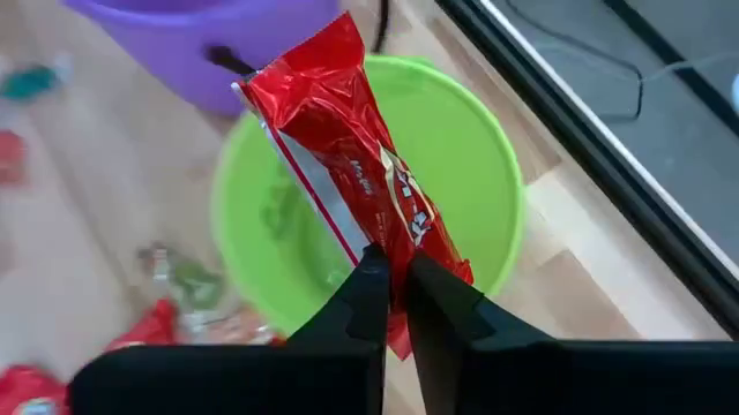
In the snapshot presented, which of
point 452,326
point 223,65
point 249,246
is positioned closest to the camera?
point 452,326

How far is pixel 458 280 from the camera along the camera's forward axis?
0.275 ft

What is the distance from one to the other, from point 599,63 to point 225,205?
1.486m

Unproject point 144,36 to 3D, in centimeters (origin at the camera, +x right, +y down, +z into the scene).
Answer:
(-11.6, -8.9, 19.4)

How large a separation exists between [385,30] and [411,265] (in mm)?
295

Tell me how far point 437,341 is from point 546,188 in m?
0.259

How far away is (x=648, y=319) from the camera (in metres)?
0.271

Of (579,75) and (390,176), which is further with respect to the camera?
(579,75)

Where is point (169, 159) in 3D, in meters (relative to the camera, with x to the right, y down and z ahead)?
(-0.162, -0.038, 0.306)

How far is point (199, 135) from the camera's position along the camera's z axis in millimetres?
311

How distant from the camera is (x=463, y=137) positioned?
21.0cm

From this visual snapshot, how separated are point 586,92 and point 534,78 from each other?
1.147 m

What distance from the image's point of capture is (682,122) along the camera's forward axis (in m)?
1.221

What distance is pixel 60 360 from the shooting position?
0.872ft

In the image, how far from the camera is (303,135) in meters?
0.099

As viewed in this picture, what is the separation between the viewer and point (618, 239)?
286 mm

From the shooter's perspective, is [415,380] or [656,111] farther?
[656,111]
